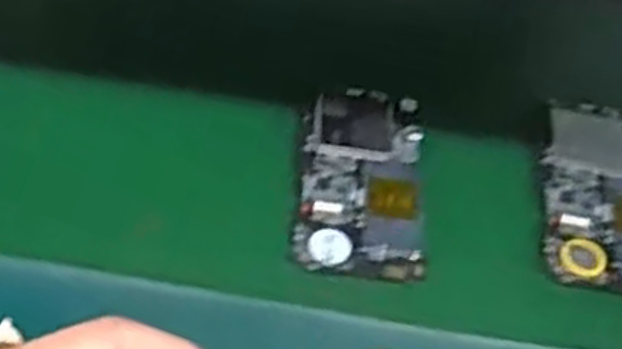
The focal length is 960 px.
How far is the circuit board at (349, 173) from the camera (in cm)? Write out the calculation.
Endpoints: (357, 89), (357, 276)
True span ≈ 9.9 cm
Apparent span = 276 - 89 = 187 px
Depth = focal length · true span / apparent span = 960 · 9.9 / 187 = 50.8 cm
